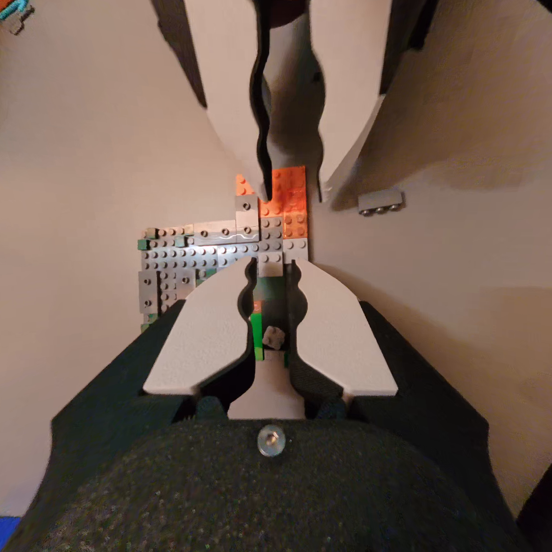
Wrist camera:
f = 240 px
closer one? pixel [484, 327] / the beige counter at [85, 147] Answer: Pixel [484, 327].
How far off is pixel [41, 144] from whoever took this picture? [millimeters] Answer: 211mm.
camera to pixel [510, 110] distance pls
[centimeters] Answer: 13.4cm.
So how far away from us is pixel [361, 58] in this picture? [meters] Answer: 0.088m.
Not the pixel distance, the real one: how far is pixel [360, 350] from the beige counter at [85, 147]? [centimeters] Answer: 26.1cm.
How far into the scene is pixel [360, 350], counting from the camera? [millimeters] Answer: 74mm.
